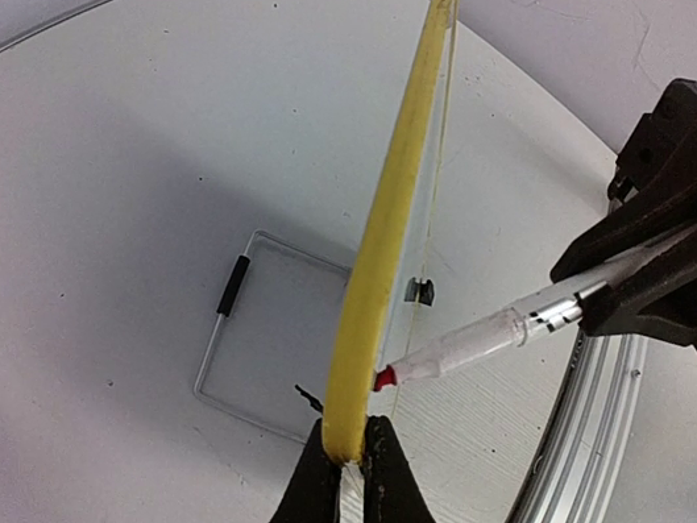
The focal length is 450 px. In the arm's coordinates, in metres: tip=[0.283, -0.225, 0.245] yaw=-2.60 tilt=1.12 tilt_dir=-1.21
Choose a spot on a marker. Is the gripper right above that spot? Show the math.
Marker: pixel (544, 311)
Spot straight below the gripper: (239, 466)
Offset right in the image ≈ 0.031 m
Offset up in the image ≈ 0.020 m
Image right, in the arm's axes = (cos(yaw), sin(yaw)) = (cos(-2.60), sin(-2.60)) = (-0.857, -0.516)
Image up, in the arm's axes = (-sin(yaw), cos(yaw)) = (0.516, -0.857)
Move = offset right × image right + offset up × image up = 0.031 × (-0.857, -0.516) + 0.020 × (0.516, -0.857) = (-0.016, -0.033) m
Target = tip + move = (0.283, -0.225) + (-0.016, -0.033) = (0.267, -0.258) m
Length of the move = √((-0.016)² + (-0.033)²) = 0.037 m
Lined up (within 0.02 m)? 0.037 ≥ 0.02, so no
